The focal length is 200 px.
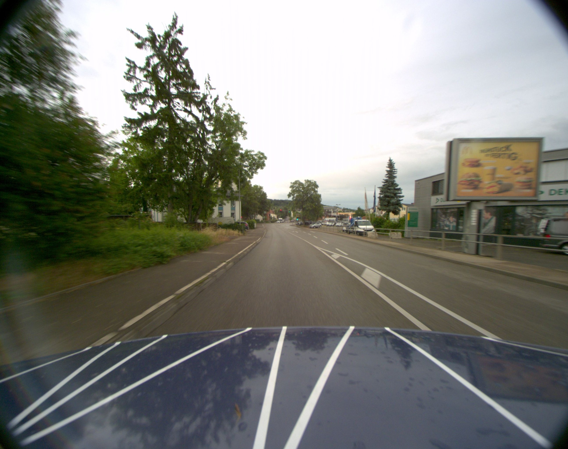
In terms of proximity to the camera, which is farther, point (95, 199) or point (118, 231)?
point (118, 231)

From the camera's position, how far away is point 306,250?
12.0 meters

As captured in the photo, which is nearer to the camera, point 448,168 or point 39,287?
point 39,287

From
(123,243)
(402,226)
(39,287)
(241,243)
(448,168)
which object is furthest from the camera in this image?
(402,226)

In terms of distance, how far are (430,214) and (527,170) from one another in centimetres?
1409

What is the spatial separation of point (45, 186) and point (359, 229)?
2518 cm

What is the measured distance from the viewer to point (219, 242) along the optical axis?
14.0 metres

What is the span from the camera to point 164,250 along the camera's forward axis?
24.6ft

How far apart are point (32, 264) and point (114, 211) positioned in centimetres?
207

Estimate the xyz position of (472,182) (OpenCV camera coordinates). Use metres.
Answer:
(8.54, -2.02, 9.10)

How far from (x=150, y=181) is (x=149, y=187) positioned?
2.87 metres

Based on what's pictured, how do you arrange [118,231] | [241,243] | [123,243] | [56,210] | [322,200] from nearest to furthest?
[56,210] < [123,243] < [118,231] < [241,243] < [322,200]

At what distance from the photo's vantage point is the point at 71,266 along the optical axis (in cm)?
509

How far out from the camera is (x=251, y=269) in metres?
7.52

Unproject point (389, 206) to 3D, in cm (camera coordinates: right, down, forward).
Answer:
(1630, -322, 3130)

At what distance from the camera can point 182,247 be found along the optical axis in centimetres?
907

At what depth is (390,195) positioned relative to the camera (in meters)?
31.6

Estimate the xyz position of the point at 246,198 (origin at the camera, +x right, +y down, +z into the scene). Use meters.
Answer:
(-10.97, -7.93, 56.47)

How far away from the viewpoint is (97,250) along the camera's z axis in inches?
234

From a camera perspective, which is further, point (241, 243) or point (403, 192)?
point (403, 192)

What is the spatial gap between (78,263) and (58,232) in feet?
4.88

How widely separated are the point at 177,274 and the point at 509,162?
1447 centimetres

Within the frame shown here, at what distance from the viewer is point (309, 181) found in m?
66.4
